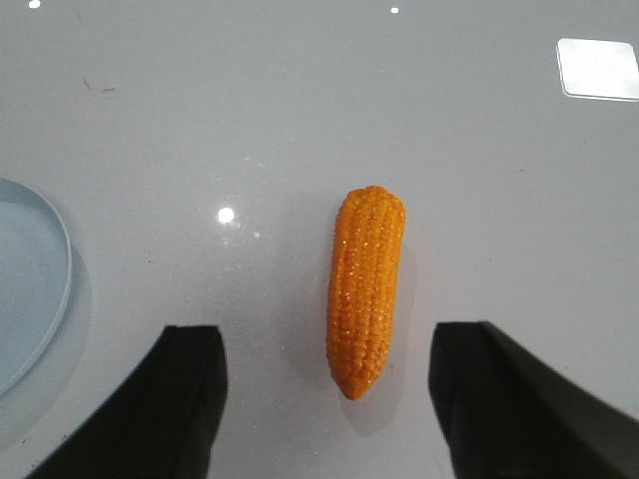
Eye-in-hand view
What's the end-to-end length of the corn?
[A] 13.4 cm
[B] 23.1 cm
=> [A]
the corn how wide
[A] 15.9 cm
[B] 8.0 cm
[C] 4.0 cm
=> [C]
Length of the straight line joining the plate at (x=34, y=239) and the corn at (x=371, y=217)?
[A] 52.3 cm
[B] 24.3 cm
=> [B]
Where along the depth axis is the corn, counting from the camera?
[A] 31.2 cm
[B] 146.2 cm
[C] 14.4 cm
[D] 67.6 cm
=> [A]
